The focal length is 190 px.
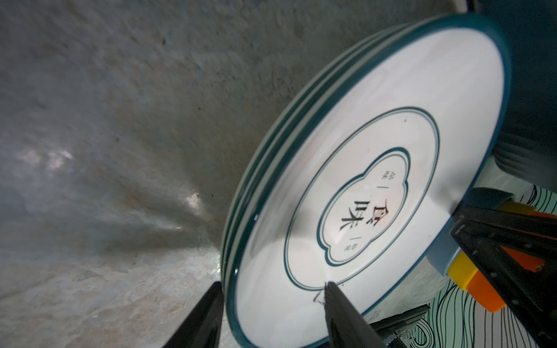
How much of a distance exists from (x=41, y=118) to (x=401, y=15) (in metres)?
0.153

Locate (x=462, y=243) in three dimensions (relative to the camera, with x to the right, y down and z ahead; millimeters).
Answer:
(137, 43, 141)

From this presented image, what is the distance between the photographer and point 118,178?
7.4 cm

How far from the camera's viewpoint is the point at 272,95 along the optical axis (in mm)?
87

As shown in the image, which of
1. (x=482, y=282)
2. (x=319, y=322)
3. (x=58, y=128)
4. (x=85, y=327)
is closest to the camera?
(x=58, y=128)

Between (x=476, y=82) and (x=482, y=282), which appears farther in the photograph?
(x=482, y=282)

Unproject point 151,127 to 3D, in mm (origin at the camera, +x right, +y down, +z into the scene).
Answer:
(-45, -18, 72)

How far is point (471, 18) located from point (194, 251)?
0.489 feet

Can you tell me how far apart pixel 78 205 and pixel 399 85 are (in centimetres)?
13.1

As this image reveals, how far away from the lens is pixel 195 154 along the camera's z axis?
83 millimetres

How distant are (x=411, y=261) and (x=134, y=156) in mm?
232

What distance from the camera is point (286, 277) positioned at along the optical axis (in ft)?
0.362

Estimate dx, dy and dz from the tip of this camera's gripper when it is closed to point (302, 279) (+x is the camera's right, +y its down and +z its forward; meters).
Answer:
(0.019, 0.008, 0.029)

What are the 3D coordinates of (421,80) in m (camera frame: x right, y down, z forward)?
(0.063, -0.039, 0.084)

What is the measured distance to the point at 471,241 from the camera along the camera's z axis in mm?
136

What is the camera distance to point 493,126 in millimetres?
125

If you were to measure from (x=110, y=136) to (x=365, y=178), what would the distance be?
0.118 metres

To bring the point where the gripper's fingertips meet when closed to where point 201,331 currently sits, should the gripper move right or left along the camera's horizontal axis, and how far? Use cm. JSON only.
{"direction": "left", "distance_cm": 2.3}

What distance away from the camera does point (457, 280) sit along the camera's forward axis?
0.220 meters

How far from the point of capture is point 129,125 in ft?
0.224

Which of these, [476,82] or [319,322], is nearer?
[476,82]

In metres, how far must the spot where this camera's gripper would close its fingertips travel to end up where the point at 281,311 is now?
0.035

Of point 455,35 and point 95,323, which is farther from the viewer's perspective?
point 95,323

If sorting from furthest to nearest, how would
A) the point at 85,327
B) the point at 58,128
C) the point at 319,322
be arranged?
the point at 319,322 → the point at 85,327 → the point at 58,128

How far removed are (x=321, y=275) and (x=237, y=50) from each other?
133 mm

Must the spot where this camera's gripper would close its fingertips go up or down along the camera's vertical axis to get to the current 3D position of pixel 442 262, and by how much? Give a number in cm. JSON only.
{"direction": "down", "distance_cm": 3.9}

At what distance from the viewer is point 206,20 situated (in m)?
0.065
